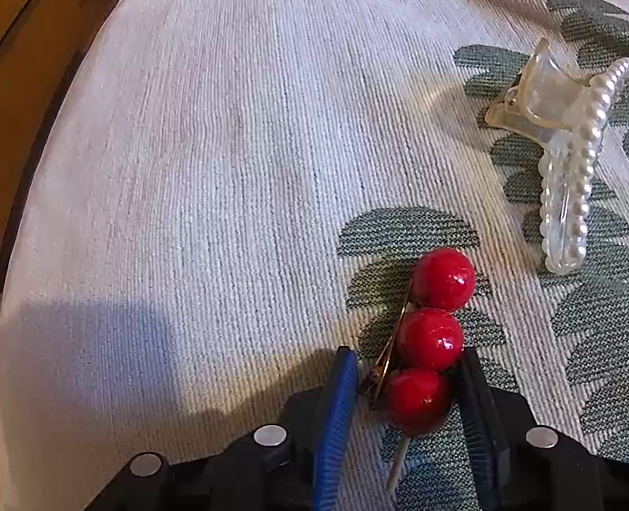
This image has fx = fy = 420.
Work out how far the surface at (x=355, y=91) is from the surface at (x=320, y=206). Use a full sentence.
Measured point to point, the surface at (x=355, y=91) and the surface at (x=320, y=206) are 5 cm apart.

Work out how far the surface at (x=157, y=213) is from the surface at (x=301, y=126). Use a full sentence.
Measured point to point, the surface at (x=157, y=213) and the surface at (x=301, y=126) are 6 cm apart.

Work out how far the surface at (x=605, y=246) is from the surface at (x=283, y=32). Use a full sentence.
Measured point to point, the surface at (x=605, y=246) and the surface at (x=283, y=32) are 16 cm apart.

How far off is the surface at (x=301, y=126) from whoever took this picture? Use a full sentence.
Looking through the camera, the surface at (x=301, y=126) is about 15 cm away.

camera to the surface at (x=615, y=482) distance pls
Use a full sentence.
Looking through the camera, the surface at (x=615, y=482) is about 5 cm away.

